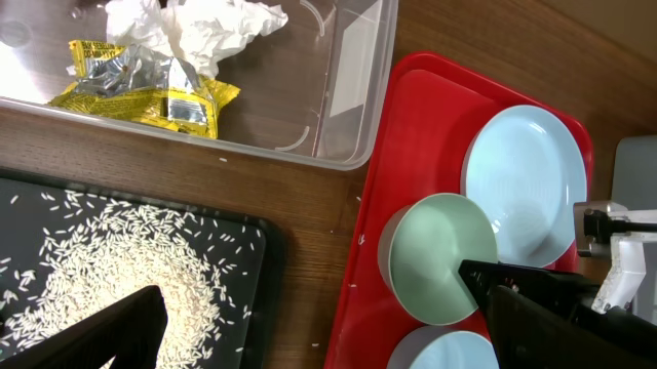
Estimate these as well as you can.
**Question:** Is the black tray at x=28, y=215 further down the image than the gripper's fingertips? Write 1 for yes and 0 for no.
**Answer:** 0.

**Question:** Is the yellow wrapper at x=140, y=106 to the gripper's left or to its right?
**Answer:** Left.

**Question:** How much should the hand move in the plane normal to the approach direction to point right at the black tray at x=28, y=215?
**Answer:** 0.22 m left; 0.05 m down.

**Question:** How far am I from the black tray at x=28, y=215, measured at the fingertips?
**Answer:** 0.26 m.

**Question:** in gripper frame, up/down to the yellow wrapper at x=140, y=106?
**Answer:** 0.02 m up.

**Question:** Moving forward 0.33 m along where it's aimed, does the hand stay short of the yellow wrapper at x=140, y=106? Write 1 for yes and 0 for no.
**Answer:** 0

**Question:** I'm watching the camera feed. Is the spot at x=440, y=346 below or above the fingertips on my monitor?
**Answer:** Below.

